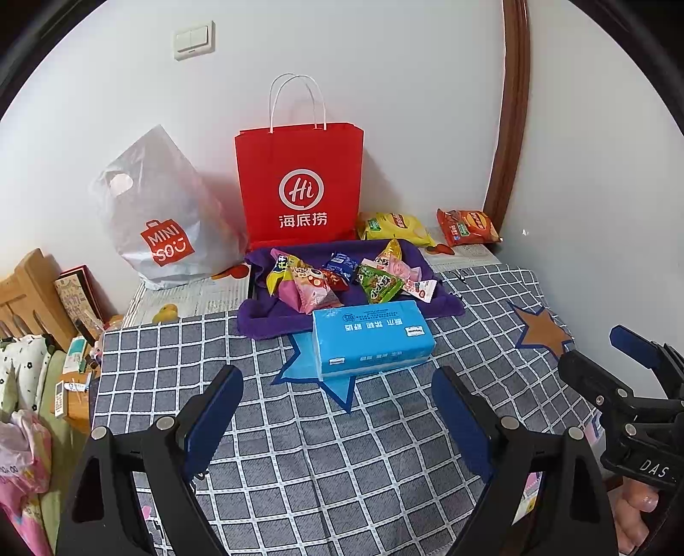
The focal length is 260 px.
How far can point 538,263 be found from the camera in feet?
1.876

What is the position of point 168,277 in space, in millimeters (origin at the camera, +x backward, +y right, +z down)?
(-459, -345, -39)

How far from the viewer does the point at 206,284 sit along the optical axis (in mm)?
488

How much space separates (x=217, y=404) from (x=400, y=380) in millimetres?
303

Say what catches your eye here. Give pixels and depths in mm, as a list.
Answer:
- blue tissue pack [370,338]: 329 mm
- yellow chip bag [391,226]: 589 mm
- purple cloth [261,317]: 406 mm
- red paper bag [299,184]: 452 mm
- grey plastic shopping bag [163,214]: 365 mm
- orange chip bag [468,227]: 632 mm

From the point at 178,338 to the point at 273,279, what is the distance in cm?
19.1

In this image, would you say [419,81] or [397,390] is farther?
[419,81]

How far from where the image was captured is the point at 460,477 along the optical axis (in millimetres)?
238

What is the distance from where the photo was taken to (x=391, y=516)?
20.9cm

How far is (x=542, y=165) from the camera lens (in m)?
0.471

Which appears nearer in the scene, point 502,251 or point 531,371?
point 531,371

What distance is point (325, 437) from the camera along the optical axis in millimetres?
281

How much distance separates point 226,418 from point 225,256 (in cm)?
46.9

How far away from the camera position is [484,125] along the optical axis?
0.529 metres

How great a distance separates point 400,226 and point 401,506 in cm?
55.7

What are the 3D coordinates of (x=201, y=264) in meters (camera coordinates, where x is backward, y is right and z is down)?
(-0.469, -0.267, -0.064)

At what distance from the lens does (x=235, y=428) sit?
28.2 centimetres

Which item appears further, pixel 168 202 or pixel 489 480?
pixel 168 202
